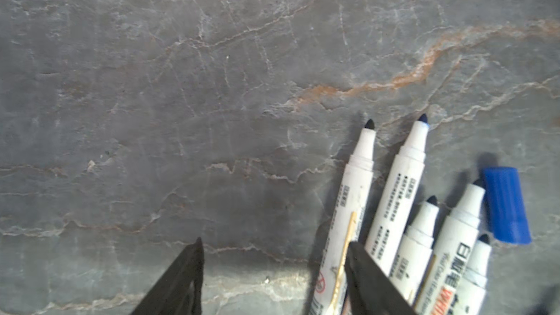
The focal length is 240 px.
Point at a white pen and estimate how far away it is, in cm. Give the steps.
Position in the image: (357, 179)
Endpoints: (330, 227), (358, 233)
Size in the image = sqrt((358 - 330)^2 + (233 - 227)^2) = 29 px
Actual size: about 1.4 cm
Distance from the camera = focal length * actual size / size in the image = 240 * 1.4 / 29 = 11.6 cm
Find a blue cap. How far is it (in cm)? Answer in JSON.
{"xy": [503, 197], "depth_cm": 12.2}
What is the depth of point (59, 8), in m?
0.14
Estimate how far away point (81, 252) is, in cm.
12.8
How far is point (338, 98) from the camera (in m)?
0.13
